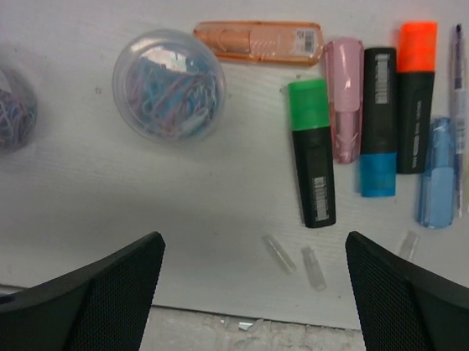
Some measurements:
- 4 centimetres wide hole, the green highlighter pass or not
(Y/N)
- Y
- From this vantage point, how far off is the green highlighter in centimetres?
- 22.7 centimetres
- The green highlighter, length end to end in centimetres?
- 10.3 centimetres
